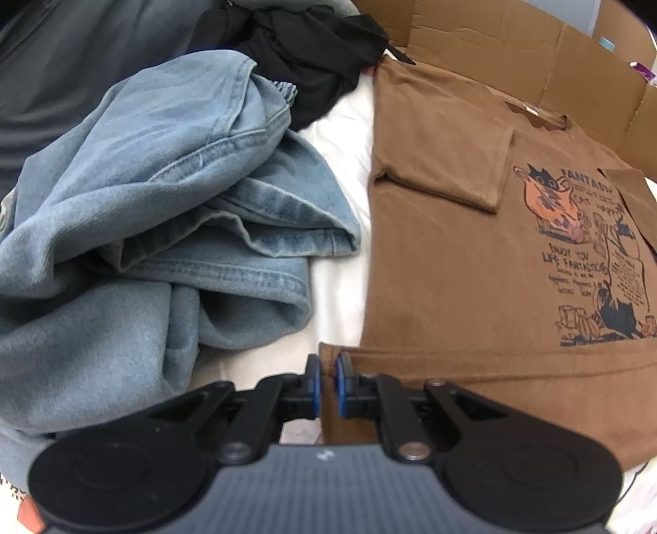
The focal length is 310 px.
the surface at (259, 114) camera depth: 18 cm.
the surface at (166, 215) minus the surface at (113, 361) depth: 2 cm.
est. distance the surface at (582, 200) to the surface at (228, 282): 40 cm.
